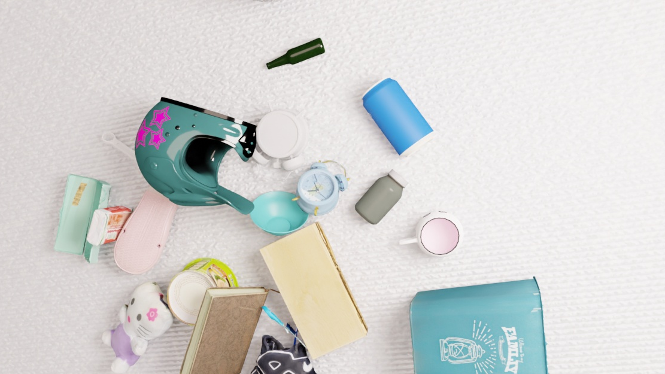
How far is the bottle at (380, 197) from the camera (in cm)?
108.8
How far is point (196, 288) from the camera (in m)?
1.129
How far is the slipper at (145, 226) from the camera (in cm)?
122.1
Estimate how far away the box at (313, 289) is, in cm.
112.2
